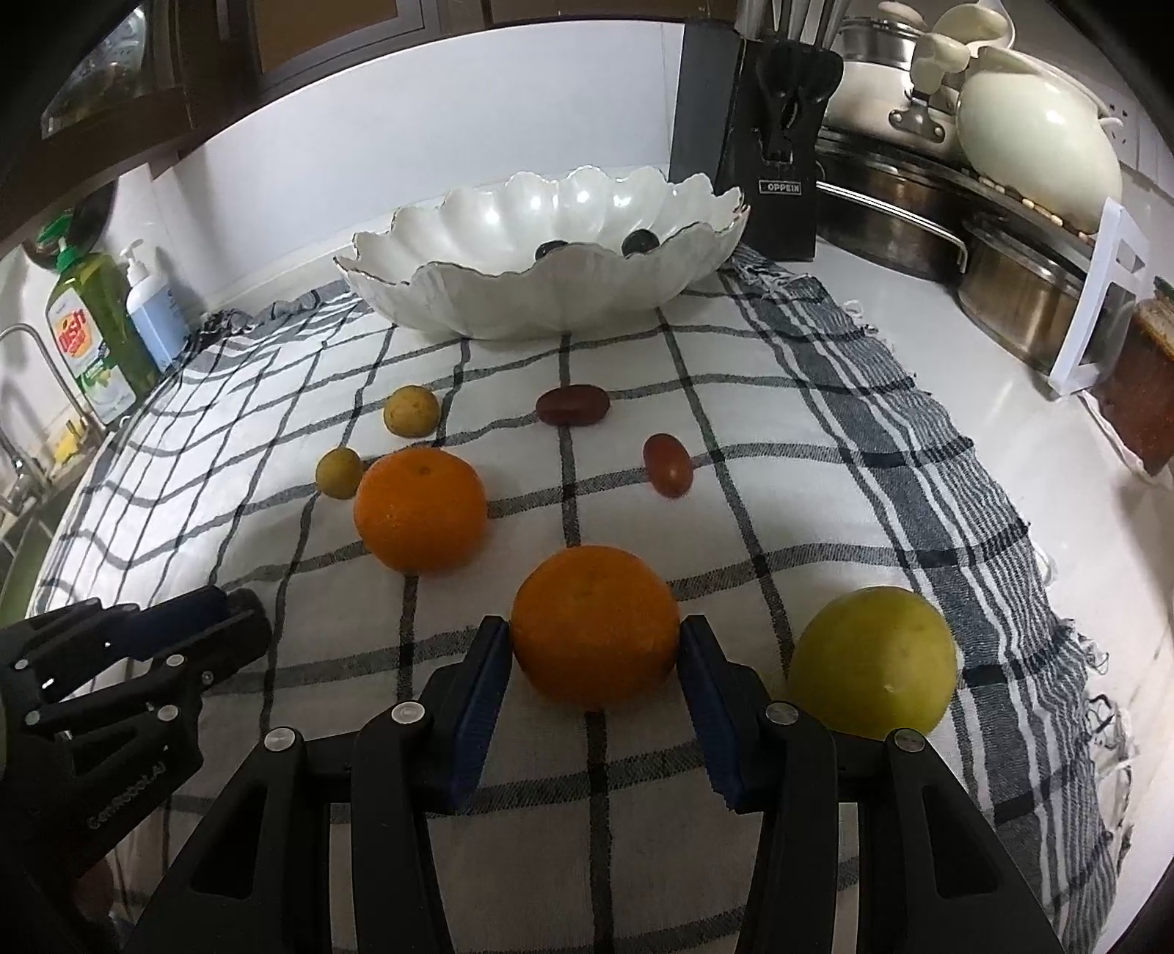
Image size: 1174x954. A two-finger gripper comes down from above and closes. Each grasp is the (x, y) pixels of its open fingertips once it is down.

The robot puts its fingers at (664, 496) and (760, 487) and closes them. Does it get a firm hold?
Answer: No

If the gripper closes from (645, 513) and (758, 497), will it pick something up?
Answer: No

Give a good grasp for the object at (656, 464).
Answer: [[619, 477], [713, 466]]

